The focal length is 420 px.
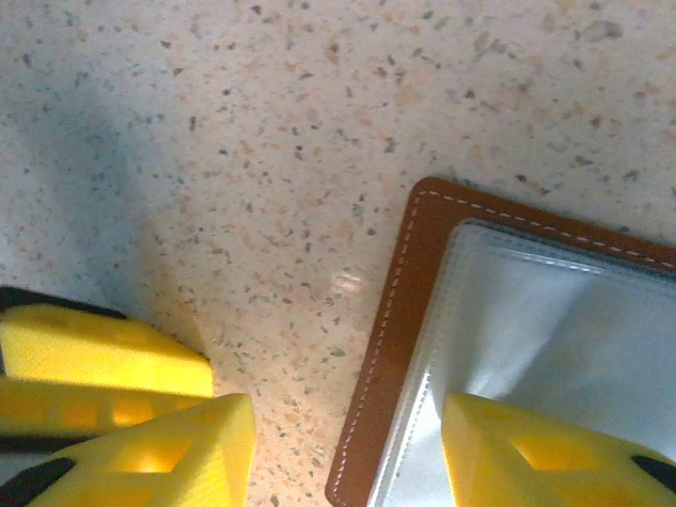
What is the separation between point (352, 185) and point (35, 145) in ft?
0.414

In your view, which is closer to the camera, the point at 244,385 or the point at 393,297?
the point at 393,297

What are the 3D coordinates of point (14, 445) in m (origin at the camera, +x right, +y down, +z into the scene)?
(-0.067, 0.040, 0.085)

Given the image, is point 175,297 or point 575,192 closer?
point 575,192

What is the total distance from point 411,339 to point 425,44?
6.7 centimetres

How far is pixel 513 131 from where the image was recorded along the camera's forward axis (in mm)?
85

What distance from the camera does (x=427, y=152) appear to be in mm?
94

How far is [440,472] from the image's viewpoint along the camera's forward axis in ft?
0.344

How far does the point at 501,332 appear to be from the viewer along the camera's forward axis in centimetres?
9.1

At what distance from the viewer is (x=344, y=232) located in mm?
108

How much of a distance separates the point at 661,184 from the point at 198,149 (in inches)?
4.39

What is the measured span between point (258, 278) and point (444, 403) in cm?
6.2

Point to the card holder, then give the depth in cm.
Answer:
[384, 350], 10.7 cm

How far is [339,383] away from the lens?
0.402 ft

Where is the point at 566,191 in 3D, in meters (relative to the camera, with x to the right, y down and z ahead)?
(0.046, -0.013, 0.084)

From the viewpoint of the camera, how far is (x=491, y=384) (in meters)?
0.094

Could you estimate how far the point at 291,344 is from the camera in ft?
0.415

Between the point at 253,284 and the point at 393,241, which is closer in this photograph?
the point at 393,241
